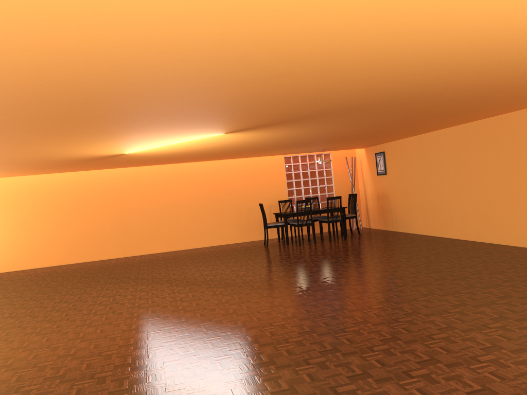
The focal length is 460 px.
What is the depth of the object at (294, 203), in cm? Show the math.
Edges: (294, 197), (294, 211)
True size ≈ 26.3 cm
Apparent size = 211 − 197 = 14 px
Distance from the camera = focal length × true size / apparent size = 460 × 26.3 / 14 = 864.1 cm
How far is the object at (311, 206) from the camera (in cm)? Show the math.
Edges: (299, 207), (317, 207)
True size ≈ 35.4 cm
Apparent size = 317 − 299 = 18 px
Distance from the camera = focal length × true size / apparent size = 460 × 35.4 / 18 = 904.7 cm
